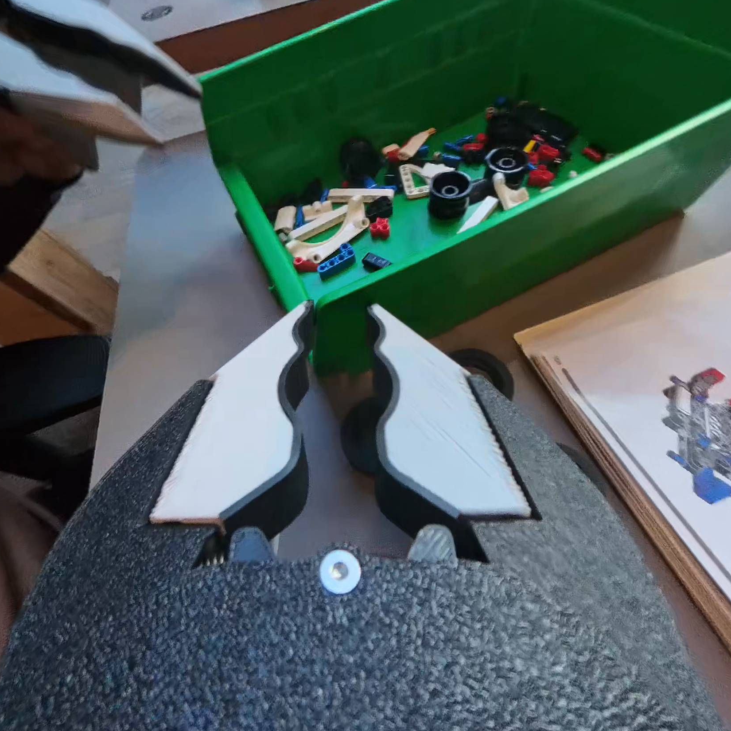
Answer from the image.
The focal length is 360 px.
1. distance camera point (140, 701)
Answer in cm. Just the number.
4.1
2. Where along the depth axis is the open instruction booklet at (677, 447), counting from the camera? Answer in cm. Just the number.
18.3
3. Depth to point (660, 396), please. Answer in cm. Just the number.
19.6
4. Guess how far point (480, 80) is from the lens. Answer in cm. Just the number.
30.0
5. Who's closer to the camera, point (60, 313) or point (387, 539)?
point (387, 539)
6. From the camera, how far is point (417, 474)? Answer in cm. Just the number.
7.2
